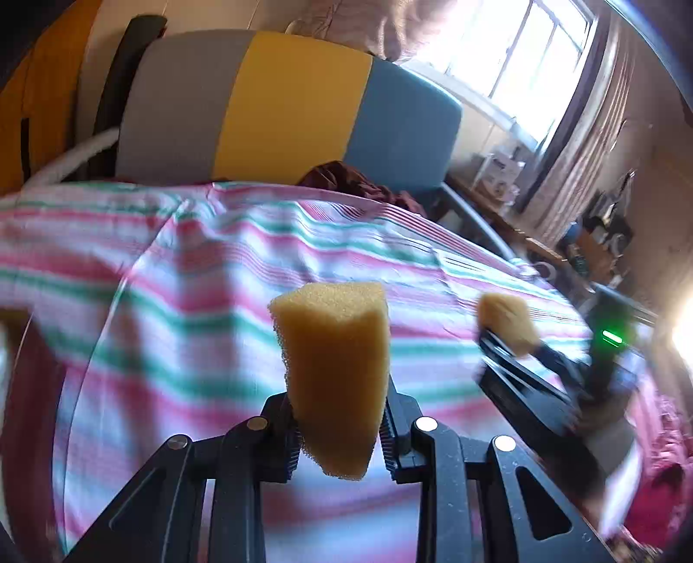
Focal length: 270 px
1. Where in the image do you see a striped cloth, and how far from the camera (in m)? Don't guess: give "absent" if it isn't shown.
(195, 280), 0.18 m
